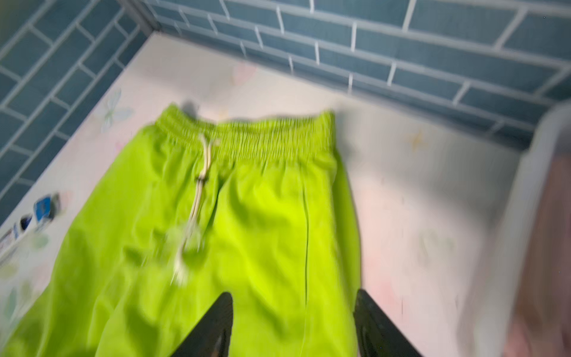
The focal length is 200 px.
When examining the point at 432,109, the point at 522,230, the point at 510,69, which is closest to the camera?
the point at 522,230

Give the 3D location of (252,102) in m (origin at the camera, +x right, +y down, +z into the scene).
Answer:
(-0.070, -0.146, 0.377)

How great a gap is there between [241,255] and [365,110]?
0.921 ft

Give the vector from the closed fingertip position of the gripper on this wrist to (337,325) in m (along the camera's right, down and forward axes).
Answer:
(0.053, 0.096, 0.133)

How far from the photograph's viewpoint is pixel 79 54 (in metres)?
0.456

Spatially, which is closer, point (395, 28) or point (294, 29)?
point (395, 28)

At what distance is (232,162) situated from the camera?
1.089ft

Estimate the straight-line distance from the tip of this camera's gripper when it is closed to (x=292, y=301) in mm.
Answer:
180

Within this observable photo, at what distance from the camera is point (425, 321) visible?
0.229m

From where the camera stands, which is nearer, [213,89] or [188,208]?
[188,208]

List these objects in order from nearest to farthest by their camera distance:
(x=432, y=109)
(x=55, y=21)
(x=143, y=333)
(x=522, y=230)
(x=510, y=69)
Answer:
1. (x=522, y=230)
2. (x=510, y=69)
3. (x=143, y=333)
4. (x=432, y=109)
5. (x=55, y=21)

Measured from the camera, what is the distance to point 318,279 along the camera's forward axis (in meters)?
0.245

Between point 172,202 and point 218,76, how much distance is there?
25.6cm

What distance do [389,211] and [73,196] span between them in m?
0.585

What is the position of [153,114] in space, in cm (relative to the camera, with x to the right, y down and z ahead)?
(-28.7, -14.0, 42.2)

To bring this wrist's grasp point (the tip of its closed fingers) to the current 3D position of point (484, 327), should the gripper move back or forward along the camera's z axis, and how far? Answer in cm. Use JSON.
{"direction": "forward", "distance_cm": 4.7}

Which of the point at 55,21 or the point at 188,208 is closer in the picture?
the point at 188,208

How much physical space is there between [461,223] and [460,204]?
0.073 ft

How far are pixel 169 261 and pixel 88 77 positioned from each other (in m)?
0.497

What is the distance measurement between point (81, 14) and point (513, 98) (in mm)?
783

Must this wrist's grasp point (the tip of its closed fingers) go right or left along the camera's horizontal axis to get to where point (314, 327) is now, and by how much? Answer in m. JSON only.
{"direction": "right", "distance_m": 0.029}

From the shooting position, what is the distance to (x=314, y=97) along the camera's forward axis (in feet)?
1.151

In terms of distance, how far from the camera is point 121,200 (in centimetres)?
34.8

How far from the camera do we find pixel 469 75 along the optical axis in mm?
243

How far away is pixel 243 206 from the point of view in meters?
0.303

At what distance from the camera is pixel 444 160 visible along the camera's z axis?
0.903ft

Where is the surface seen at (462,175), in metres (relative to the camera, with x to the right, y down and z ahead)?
(0.226, -0.014, 0.265)
